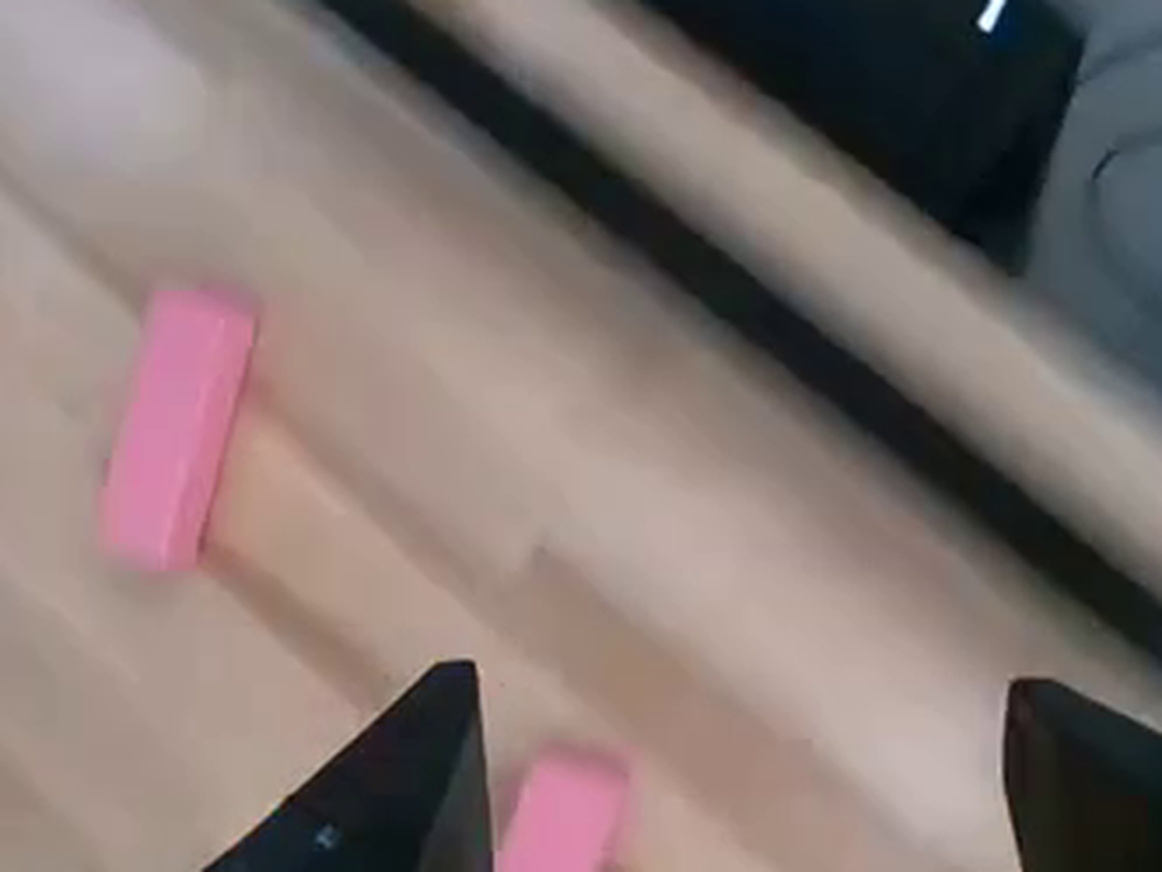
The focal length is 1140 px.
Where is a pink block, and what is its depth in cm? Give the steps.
Pixel: (166, 460)
Edges: (140, 566), (209, 294)
Span in the image = sqrt((209 - 140)**2 + (566 - 294)**2) = 281 px
Physical span ~ 7.6 cm
Distance = focal length * physical span / span in the image = 1140 * 7.6 / 281 = 30.8 cm
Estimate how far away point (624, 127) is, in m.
0.270
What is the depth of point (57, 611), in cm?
33.0
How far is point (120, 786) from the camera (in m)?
0.330
